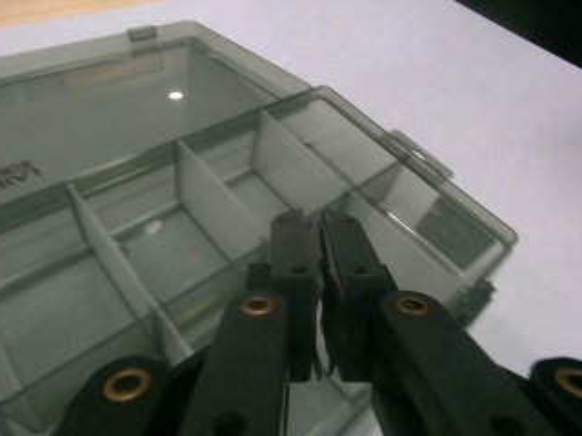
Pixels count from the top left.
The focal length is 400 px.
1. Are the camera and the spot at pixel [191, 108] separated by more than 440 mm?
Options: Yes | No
No
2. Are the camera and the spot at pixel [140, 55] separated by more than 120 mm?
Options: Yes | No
Yes
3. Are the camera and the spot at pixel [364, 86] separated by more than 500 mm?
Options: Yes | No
No
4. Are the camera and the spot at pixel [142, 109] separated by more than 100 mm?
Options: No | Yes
Yes
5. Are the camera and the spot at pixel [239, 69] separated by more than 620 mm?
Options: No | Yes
No
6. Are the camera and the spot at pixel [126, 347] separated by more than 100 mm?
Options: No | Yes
Yes
